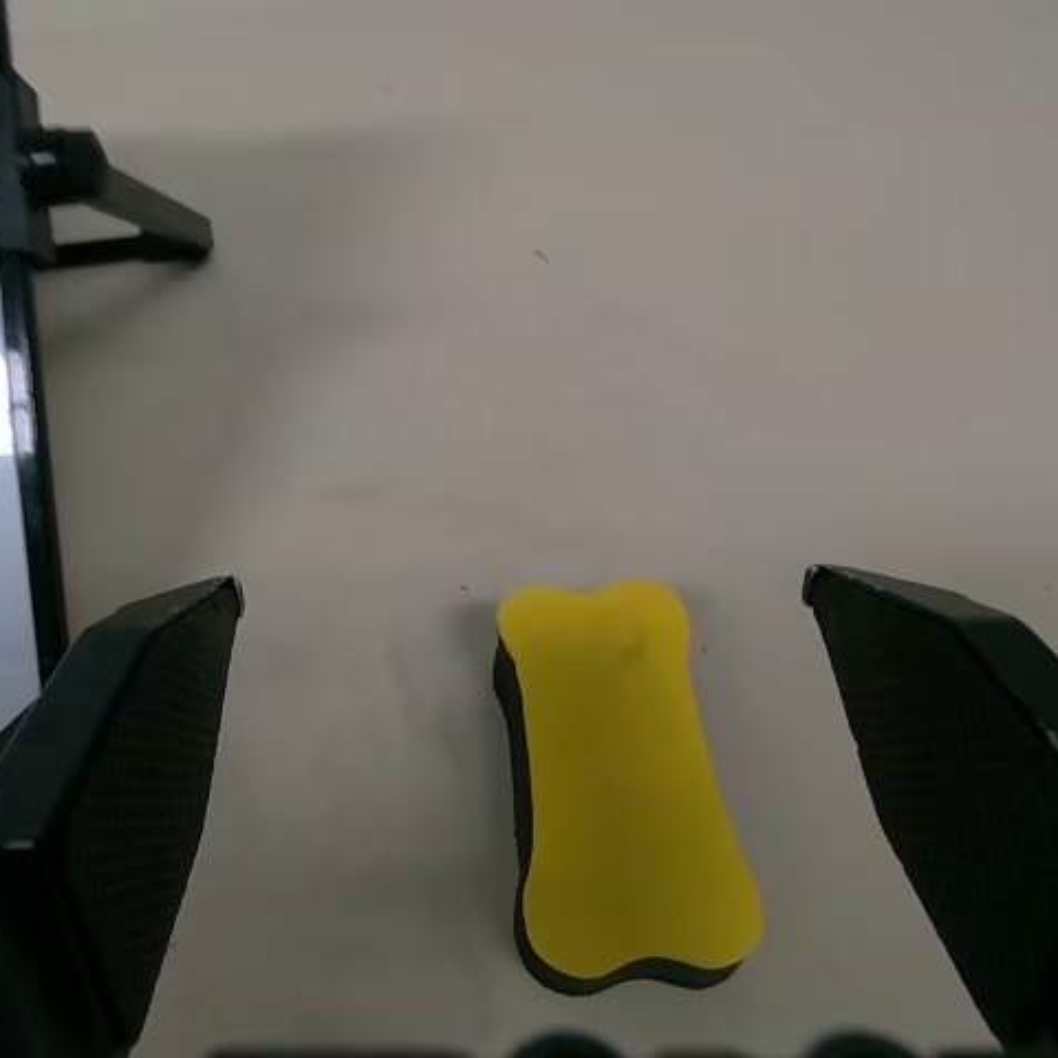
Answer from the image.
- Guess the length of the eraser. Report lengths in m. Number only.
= 0.074
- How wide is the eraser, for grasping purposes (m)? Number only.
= 0.039
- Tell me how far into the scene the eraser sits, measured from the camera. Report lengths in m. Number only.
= 0.165
